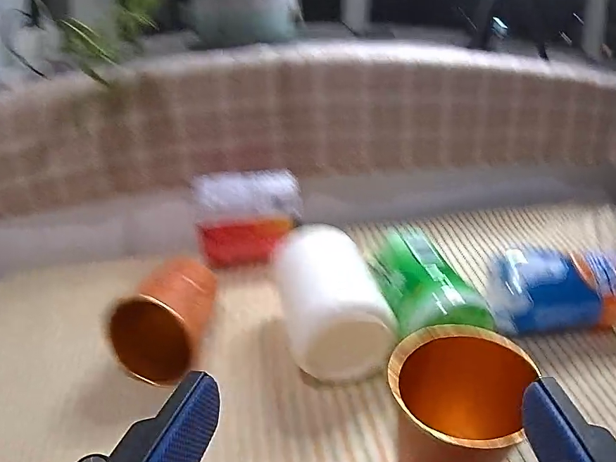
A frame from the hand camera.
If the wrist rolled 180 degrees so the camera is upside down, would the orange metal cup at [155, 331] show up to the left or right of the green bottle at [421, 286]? Right
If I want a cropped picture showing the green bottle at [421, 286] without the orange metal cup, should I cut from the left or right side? Left
